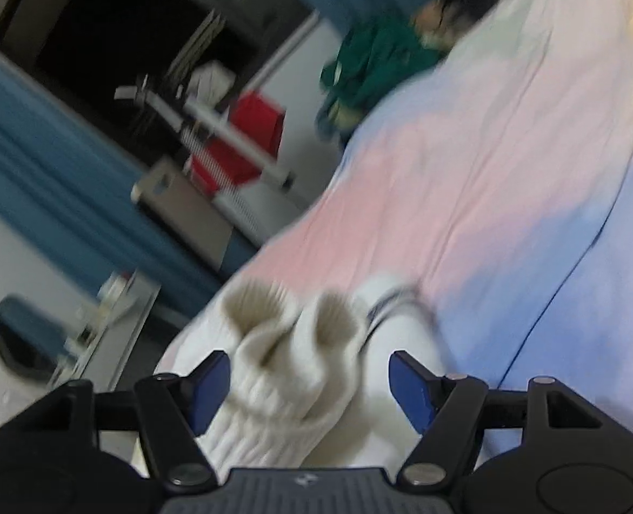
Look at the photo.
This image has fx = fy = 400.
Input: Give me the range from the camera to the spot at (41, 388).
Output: Roughly 158 cm.
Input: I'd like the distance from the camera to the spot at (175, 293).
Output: Roughly 218 cm.
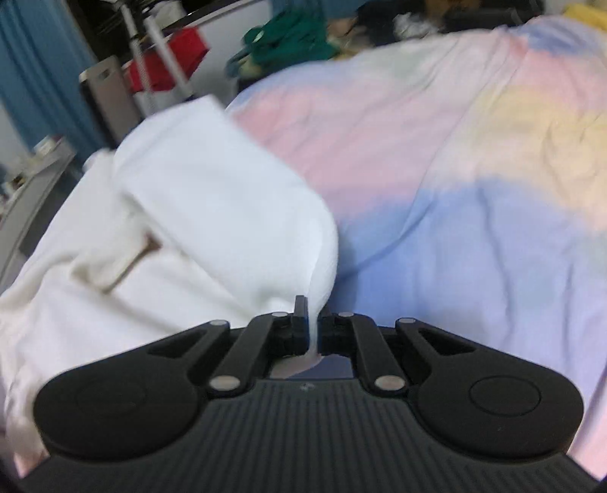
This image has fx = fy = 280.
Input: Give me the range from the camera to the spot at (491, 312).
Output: Roughly 16 cm.
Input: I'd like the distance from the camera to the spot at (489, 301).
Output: Roughly 17 cm.
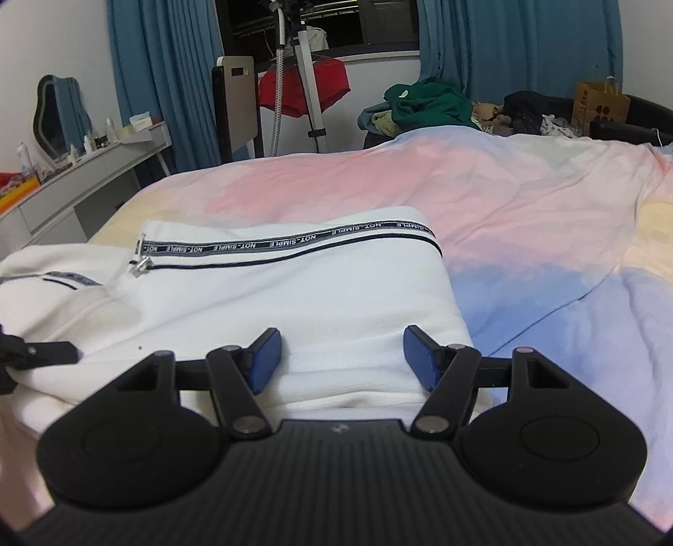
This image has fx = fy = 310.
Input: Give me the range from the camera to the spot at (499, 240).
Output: Roughly 29 cm.
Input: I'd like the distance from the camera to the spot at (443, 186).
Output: Roughly 39 cm.
